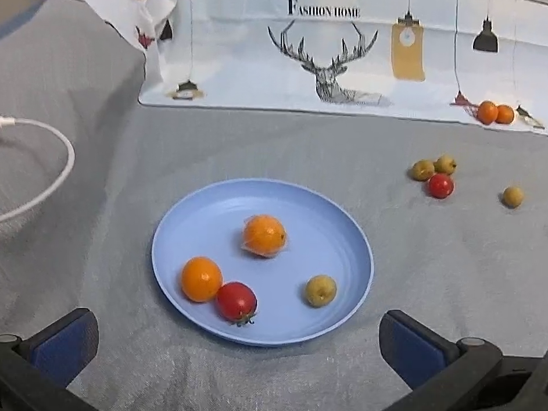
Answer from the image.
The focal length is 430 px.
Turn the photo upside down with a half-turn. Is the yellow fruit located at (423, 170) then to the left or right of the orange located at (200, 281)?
left

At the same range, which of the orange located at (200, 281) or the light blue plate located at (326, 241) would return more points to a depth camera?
the light blue plate

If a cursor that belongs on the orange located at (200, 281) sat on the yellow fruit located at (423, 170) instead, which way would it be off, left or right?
right

